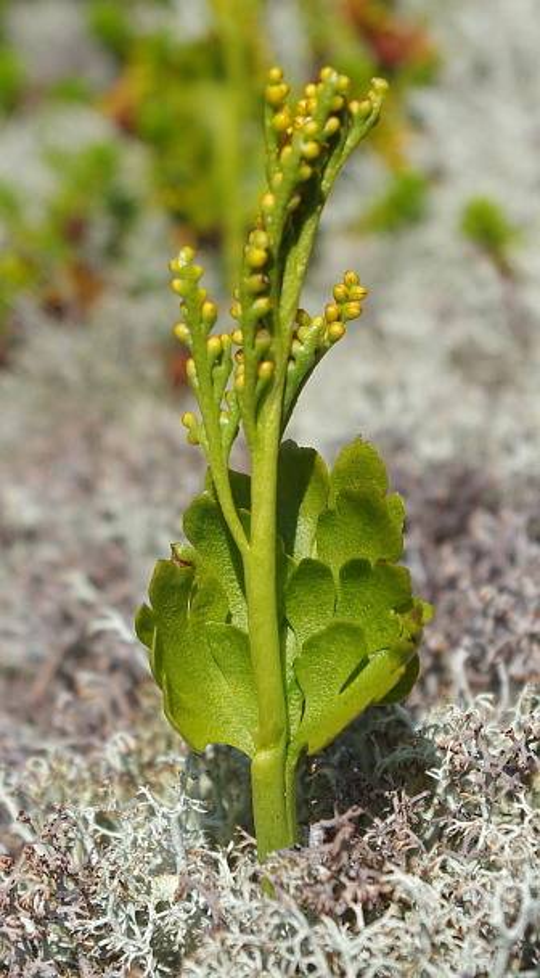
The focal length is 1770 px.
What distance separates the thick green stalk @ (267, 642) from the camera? approx. 16.0cm
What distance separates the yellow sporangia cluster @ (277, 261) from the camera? approx. 15.4cm
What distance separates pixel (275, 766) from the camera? approx. 16.2cm
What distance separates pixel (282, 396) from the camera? approx. 15.7cm
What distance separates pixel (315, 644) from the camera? approx. 16.1cm
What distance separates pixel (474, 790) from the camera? approx. 17.5cm
